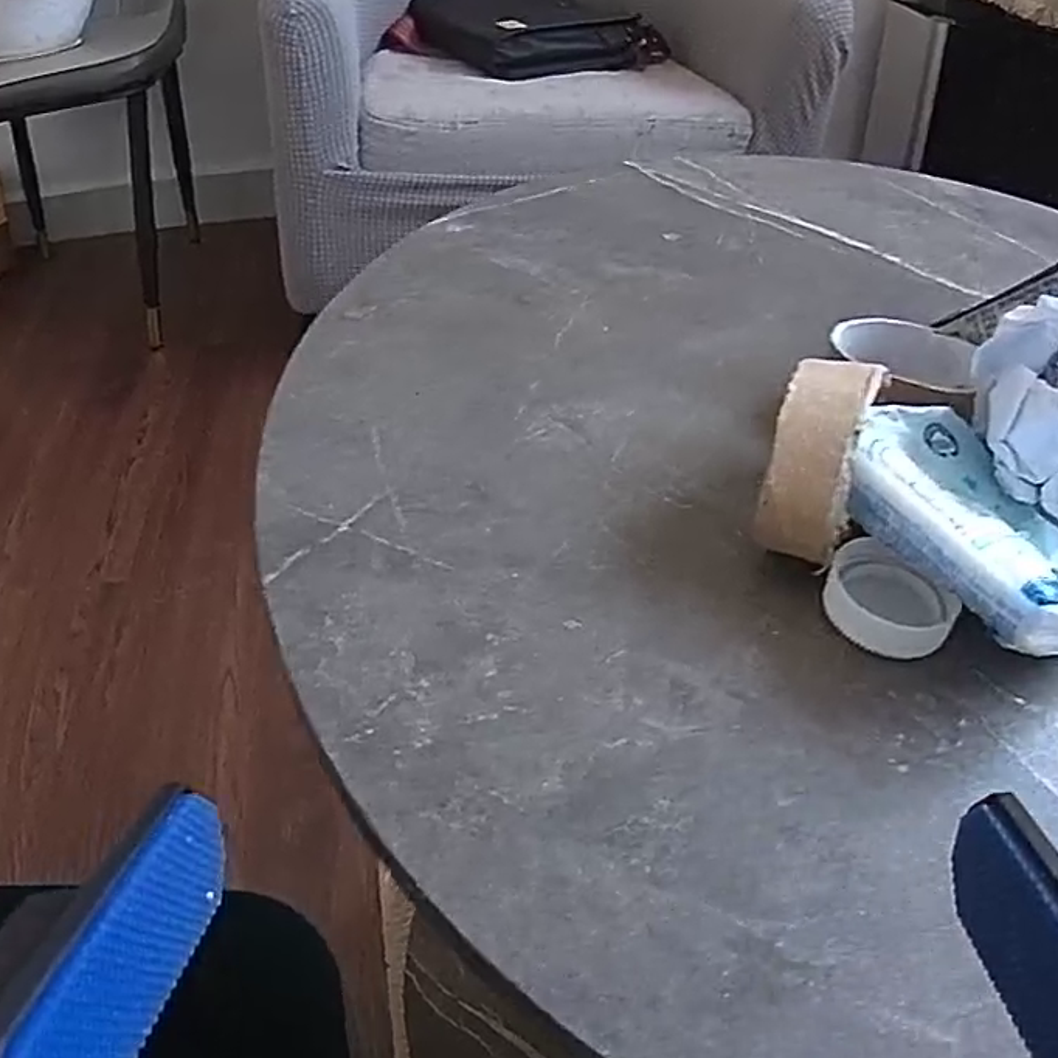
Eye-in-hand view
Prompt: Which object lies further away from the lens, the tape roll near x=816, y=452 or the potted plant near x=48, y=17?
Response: The farther one is the potted plant.

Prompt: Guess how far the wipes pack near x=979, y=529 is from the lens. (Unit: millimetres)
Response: Close to 191 millimetres.

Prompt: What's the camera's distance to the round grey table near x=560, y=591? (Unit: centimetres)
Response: Close to 21.0 centimetres.

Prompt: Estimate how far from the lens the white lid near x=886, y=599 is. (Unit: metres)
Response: It's 0.203 metres away.

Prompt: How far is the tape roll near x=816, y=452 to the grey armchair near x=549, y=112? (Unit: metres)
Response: Estimated: 0.951 metres.

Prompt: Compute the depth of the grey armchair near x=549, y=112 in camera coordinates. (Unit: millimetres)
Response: Somewhere near 1027 millimetres.

